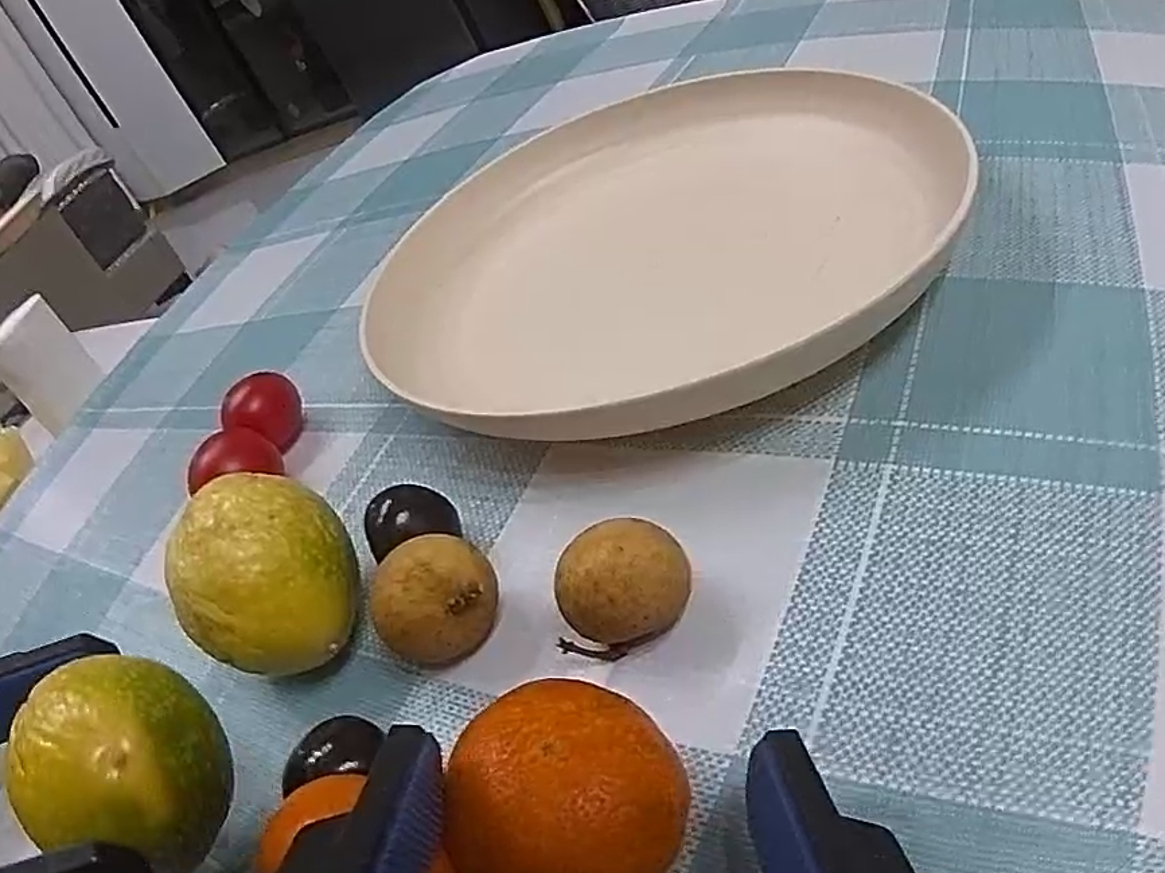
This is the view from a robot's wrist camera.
Input: Determine the physical width of the small brown fruit at (435, 589). Answer in cm. Roughly is fine.
Output: 3 centimeters
Input: Which one's further back, the dark fruit at (405, 511) or the large orange at (569, 790)?
Output: the dark fruit
Input: Which has more distance from the camera: the plate at (682, 250) or the small brown fruit at (435, 589)?
Output: the plate
